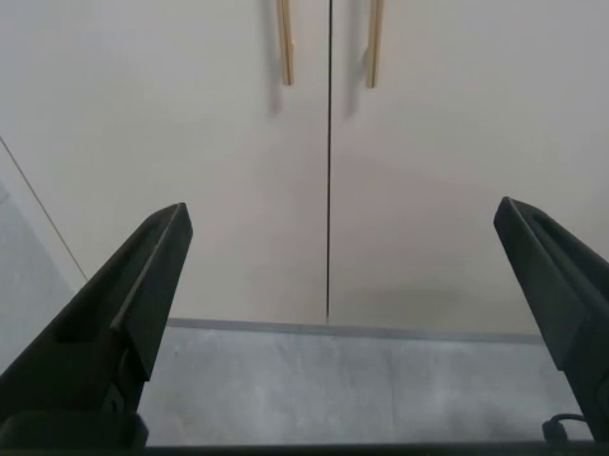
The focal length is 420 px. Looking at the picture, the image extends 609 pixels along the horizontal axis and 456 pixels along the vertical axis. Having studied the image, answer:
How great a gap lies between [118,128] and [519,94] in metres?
0.420

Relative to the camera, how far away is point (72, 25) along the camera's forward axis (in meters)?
0.380

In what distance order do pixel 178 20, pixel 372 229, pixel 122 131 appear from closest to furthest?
pixel 178 20 → pixel 122 131 → pixel 372 229

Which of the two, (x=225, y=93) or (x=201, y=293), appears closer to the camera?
(x=225, y=93)

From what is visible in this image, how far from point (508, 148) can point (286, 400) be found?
521 millimetres

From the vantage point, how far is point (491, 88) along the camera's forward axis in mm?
395

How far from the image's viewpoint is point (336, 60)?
387mm

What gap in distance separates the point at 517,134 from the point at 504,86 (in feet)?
0.199

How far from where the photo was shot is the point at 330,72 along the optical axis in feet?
1.299

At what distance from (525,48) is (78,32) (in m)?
0.415

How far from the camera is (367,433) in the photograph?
0.651m

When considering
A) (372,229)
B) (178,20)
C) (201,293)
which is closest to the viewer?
(178,20)

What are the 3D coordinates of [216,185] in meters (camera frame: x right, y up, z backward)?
(-0.106, 0.051, -0.495)

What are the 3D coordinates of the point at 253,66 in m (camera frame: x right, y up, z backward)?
(-0.049, 0.156, -0.395)

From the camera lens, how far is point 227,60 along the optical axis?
0.393 metres

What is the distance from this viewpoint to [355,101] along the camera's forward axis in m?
0.414

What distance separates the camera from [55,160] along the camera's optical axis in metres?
0.482

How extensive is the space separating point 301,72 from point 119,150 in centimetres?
22.8

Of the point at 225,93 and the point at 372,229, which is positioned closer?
the point at 225,93

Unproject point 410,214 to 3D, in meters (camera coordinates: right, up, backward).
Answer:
(0.133, 0.017, -0.511)

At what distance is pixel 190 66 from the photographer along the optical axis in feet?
1.309

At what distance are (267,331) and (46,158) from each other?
469 millimetres

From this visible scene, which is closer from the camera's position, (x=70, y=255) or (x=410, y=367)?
(x=70, y=255)
